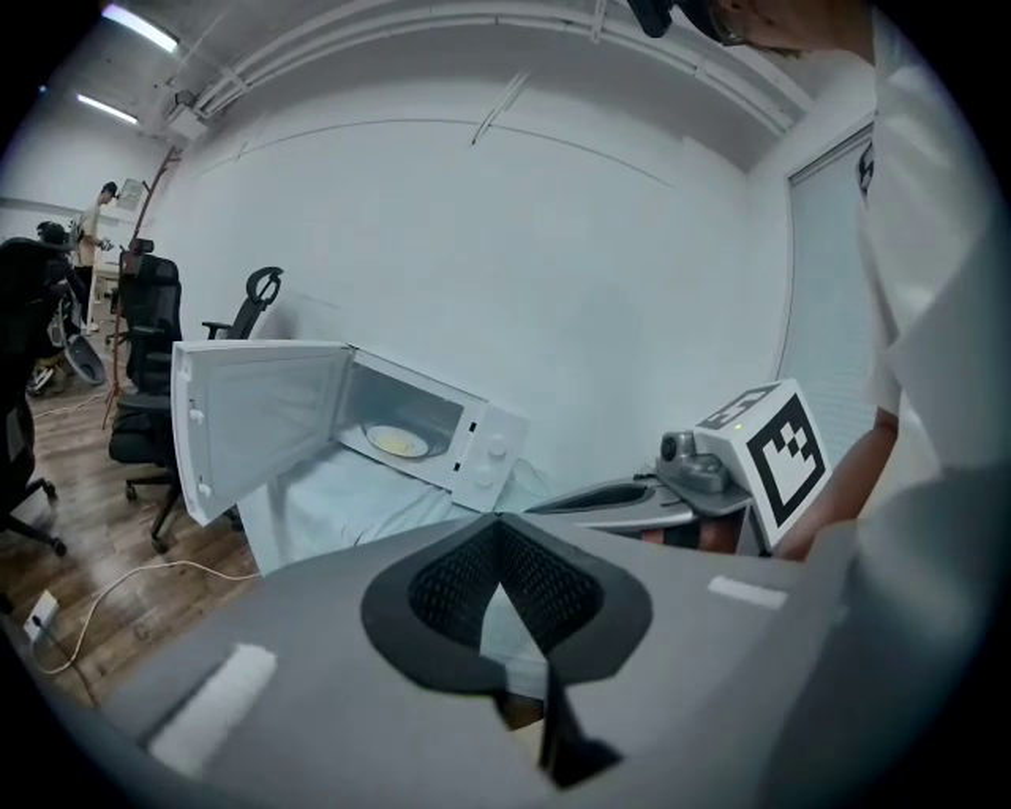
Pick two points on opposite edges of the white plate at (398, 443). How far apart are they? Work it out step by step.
True span ≈ 15.9 cm
Edges: (365, 431), (427, 452)
Span in pixels = √((427 − 365)² + (452 − 431)²) = 65 px
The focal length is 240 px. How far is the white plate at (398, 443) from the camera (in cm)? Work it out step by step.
Distance from the camera = focal length × true span / span in pixels = 240 × 15.9 / 65 = 58.7 cm
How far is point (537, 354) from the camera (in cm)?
83.9
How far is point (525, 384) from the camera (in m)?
0.86
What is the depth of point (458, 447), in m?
0.51
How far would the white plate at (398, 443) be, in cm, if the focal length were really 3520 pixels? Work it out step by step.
Distance from the camera = focal length × true span / span in pixels = 3520 × 15.9 / 65 = 861.0 cm
